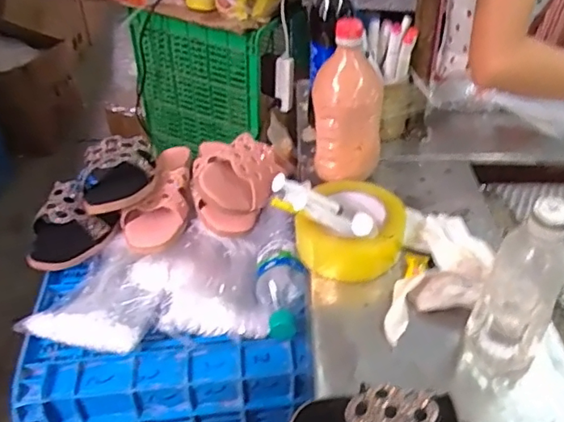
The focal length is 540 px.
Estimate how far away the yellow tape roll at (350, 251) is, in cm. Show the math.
Opposite edges: (294, 224), (406, 224)
Real span ≈ 12.9 cm
Span in pixels = 406 − 294 = 112 px
Depth = focal length × real span ÷ span in pixels = 540 × 12.9 ÷ 112 = 62.2 cm
